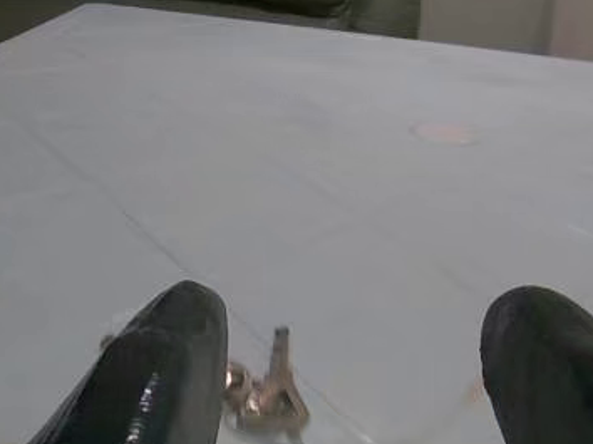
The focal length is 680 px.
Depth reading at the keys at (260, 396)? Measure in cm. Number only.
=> 21.5
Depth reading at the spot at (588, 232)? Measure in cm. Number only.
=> 38.4
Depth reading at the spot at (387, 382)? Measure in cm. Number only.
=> 24.0
